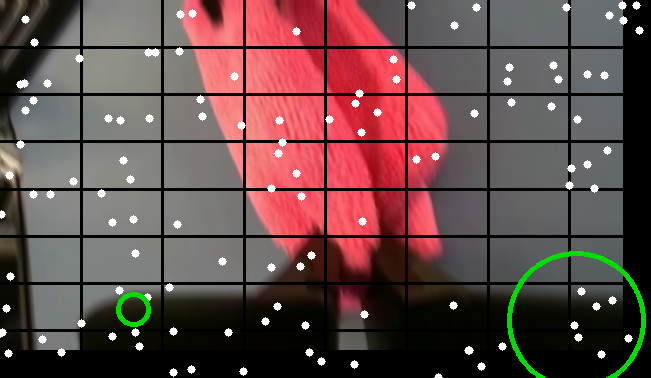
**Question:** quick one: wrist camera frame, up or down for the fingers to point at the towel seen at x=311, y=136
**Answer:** Up

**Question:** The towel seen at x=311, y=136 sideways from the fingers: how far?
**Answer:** Left: 0.011 metres

